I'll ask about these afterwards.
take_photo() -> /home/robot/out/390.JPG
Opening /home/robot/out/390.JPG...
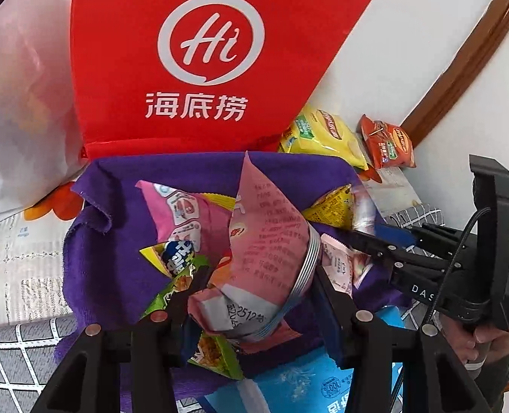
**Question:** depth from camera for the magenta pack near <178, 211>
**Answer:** Roughly 149 mm

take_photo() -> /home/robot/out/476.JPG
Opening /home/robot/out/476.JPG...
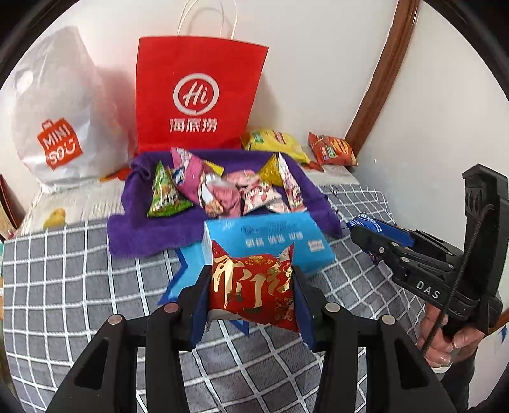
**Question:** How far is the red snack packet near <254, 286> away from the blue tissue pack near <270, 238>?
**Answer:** Roughly 137 mm

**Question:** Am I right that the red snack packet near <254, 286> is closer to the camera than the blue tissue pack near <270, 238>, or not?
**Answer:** Yes

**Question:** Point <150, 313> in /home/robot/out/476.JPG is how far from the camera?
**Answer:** Roughly 188 mm

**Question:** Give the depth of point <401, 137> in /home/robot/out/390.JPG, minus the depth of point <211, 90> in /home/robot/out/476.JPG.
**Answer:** 167 mm

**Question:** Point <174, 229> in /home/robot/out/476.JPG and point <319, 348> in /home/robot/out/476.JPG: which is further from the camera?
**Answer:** Point <174, 229> in /home/robot/out/476.JPG

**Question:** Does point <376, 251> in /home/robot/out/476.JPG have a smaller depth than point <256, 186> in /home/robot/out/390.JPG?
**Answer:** No

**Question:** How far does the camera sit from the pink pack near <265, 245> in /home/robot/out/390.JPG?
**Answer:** Roughly 98 mm

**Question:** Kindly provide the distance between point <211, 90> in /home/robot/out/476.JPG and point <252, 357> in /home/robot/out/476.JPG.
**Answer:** Roughly 414 mm

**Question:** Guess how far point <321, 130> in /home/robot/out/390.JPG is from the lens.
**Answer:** Roughly 330 mm

